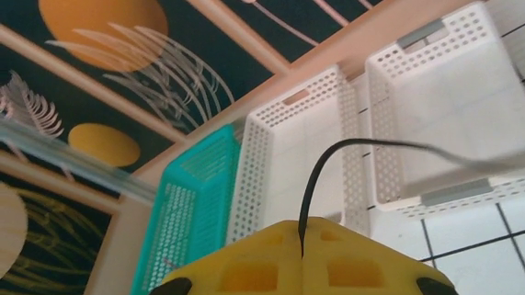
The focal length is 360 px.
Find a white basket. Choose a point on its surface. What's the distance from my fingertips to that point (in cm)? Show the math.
Where the fingertips would meet: pixel (302, 238), depth ≈ 9.3 cm
White basket: pixel (446, 89), depth ≈ 59.6 cm
Forward = object depth - fingertip depth = 59.6 - 9.3 = 50.3 cm
Right of the fingertips ≈ 24.9 cm
Down from the fingertips ≈ -6.0 cm
Distance = √(forward² + right² + down²) = √(50.3² + 24.9² + (-6.0)²) = 56.4 cm
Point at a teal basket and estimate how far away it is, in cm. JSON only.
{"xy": [187, 230], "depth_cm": 85.6}
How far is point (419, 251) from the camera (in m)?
0.487
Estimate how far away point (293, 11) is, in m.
0.677
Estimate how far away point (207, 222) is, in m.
0.846
